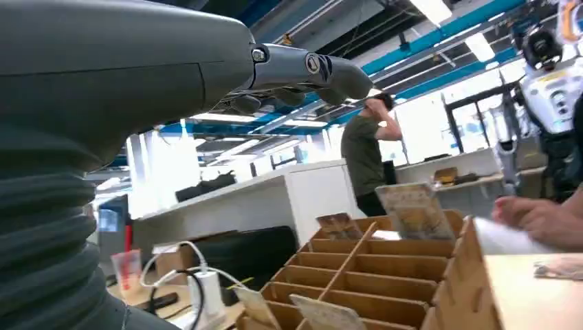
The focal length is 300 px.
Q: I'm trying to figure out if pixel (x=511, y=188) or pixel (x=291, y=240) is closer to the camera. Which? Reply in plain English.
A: Pixel (x=291, y=240) is nearer the lens.
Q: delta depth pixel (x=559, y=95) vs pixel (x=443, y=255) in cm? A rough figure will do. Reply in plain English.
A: Looks like 121cm.
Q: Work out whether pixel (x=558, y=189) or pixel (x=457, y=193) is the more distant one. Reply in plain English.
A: Pixel (x=457, y=193), it's more distant.
